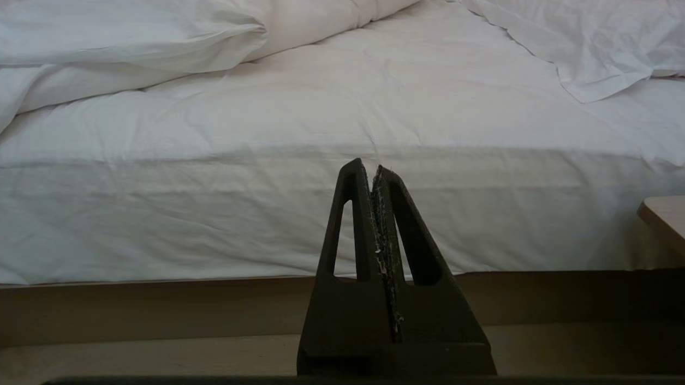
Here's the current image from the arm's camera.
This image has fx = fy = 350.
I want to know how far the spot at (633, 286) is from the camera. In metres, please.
0.719 metres
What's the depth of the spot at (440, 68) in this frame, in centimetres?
61.9 centimetres
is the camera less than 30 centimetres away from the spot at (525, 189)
No
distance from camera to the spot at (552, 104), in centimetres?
50.1 centimetres
